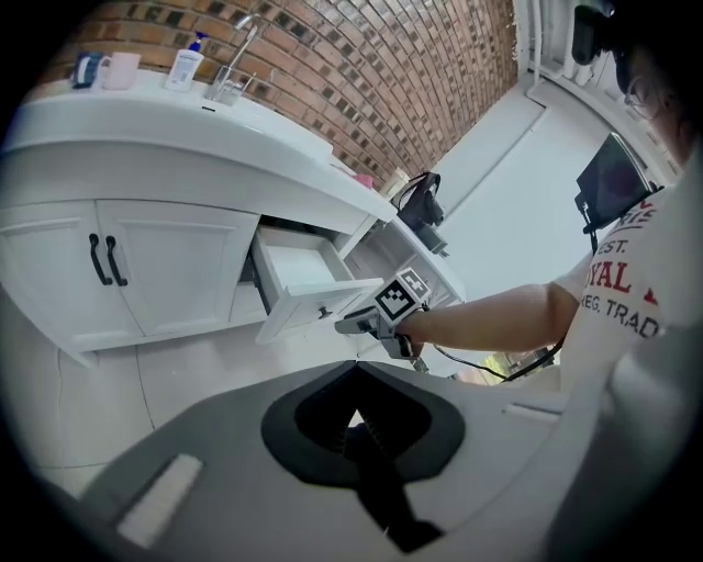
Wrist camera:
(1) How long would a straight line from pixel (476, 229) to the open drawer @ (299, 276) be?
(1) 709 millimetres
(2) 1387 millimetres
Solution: (2)
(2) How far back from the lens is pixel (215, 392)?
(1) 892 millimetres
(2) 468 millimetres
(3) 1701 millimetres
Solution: (2)
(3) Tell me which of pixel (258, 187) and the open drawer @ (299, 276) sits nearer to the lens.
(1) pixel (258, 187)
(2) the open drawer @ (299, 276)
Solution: (1)
